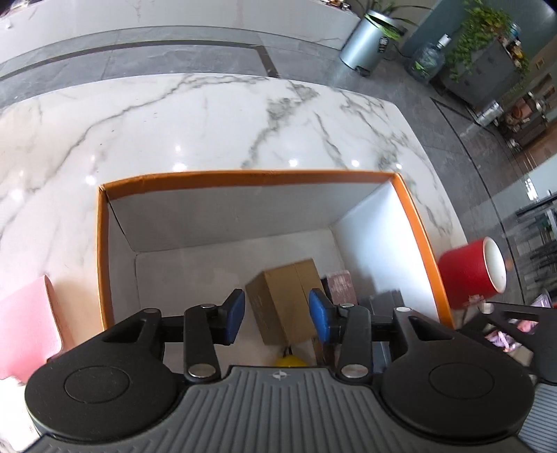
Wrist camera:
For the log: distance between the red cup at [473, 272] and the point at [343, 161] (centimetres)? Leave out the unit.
21.9
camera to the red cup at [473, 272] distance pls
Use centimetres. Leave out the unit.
23.7
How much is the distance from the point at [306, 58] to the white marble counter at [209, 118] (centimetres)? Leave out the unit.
128.6
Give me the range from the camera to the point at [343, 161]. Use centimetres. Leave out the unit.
32.7
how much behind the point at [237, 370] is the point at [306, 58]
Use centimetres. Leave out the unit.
116.2
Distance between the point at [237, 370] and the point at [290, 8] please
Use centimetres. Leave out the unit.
167.2
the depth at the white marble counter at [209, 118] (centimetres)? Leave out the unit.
27.9
